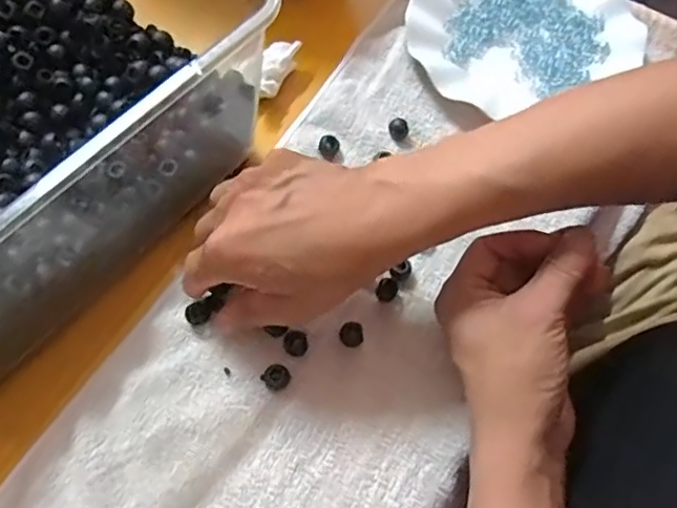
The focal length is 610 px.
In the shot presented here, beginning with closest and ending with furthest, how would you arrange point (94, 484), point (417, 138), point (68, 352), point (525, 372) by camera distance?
point (525, 372)
point (94, 484)
point (68, 352)
point (417, 138)

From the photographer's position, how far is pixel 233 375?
37.8 cm

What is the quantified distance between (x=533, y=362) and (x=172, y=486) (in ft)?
0.698

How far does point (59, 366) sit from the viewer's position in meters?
0.387

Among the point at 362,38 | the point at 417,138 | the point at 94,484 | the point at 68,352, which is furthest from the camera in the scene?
the point at 362,38

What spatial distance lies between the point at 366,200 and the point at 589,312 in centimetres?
24.9

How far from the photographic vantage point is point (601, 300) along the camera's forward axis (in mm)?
474

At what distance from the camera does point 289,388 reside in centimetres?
37.5

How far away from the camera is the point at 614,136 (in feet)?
1.022

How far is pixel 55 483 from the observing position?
13.73 inches

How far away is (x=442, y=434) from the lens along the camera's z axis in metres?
0.368

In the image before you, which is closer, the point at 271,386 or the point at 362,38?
the point at 271,386

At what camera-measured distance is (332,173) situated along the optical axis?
1.109ft

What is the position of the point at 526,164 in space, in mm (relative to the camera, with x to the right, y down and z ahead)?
(97, -46, 317)

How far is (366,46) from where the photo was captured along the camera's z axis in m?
0.503

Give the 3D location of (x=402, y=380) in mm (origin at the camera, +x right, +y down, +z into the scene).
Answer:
(40, 78, 380)

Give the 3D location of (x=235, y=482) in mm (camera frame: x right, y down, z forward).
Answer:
(-59, 131, 353)

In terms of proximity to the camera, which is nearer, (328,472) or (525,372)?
(525,372)

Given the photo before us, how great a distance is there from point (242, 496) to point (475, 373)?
151 millimetres

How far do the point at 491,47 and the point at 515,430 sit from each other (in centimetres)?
31.6

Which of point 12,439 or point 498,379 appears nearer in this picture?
point 498,379

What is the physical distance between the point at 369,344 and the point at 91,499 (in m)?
0.183

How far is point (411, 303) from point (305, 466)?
0.122m
